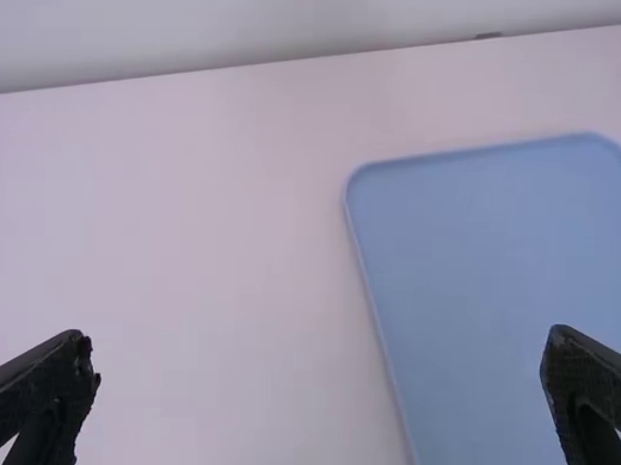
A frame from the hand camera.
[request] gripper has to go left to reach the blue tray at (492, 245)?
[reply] No
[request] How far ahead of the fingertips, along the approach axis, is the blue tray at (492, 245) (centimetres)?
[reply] About 25 cm along the axis.
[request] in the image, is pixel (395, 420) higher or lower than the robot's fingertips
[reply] In the image, pixel (395, 420) appears lower than the robot's fingertips.
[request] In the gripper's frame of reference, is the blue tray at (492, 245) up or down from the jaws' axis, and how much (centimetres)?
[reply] It's 14 cm down in the gripper's frame.
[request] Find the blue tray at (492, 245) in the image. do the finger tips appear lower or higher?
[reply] In the image, the finger tips appear lower than the blue tray at (492, 245).
